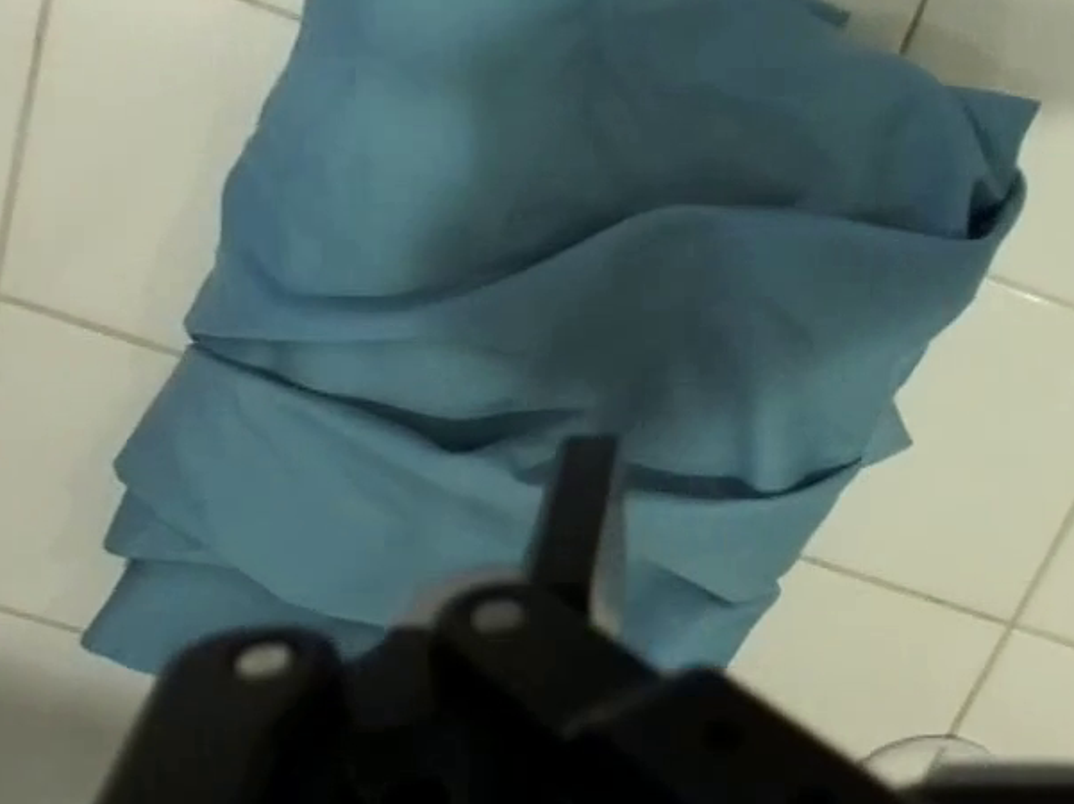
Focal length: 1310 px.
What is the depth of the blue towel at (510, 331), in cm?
34.7
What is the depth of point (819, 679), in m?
0.457
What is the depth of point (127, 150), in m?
0.378
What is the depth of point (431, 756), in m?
0.112
